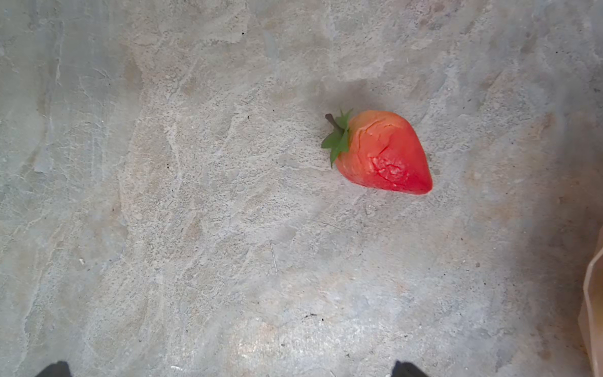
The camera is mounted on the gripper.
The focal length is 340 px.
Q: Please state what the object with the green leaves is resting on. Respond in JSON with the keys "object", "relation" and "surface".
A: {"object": "strawberry", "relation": "on", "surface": "grey stone-patterned surface"}
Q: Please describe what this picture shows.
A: The picture shows a red strawberry, possibly artificial, with green leaves and a stem, lying on a mottled grey stone-like surface, with part of a pale object at the right edge.
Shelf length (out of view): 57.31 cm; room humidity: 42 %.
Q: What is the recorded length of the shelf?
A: The recorded length of the shelf is 57.31 cm.
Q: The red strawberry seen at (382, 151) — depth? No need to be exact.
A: 24 centimetres
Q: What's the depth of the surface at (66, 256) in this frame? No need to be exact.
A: 24 centimetres
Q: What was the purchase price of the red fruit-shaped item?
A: The photo cannot show that.
